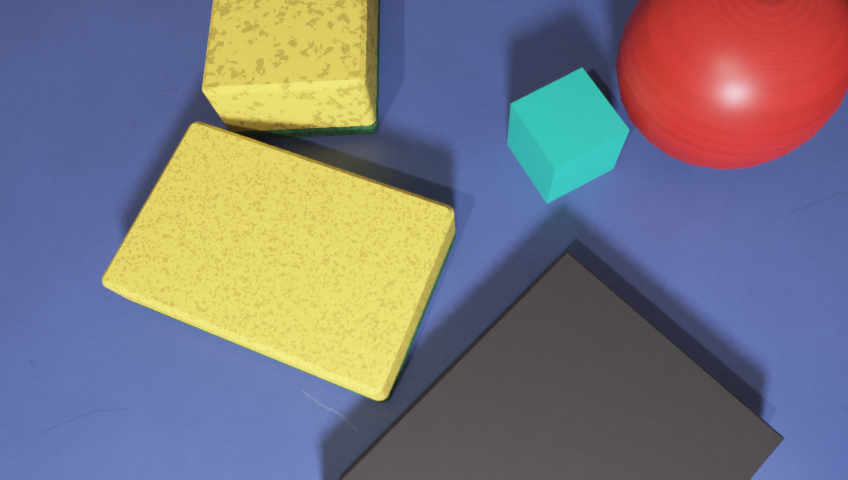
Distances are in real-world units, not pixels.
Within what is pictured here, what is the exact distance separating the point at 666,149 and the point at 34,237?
25.1cm

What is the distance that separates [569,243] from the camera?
25.5cm

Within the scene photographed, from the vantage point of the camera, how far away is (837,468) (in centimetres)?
22.1

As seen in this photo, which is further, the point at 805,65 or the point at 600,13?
the point at 600,13

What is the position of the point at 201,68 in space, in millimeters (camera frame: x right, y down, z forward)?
(-99, -76, 297)

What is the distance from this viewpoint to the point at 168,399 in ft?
0.805

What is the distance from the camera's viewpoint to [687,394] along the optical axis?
213 millimetres

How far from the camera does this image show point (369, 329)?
223mm

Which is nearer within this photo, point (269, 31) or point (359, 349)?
point (359, 349)

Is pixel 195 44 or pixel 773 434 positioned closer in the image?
pixel 773 434

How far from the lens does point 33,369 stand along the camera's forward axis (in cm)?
25.3

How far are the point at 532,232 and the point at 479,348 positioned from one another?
2.26 inches

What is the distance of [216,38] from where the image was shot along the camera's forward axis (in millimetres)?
255

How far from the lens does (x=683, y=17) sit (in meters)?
0.211

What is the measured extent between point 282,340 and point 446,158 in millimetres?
100

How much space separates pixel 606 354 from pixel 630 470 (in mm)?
36

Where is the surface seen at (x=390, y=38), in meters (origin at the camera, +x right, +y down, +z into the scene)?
(-0.015, -0.089, 0.295)
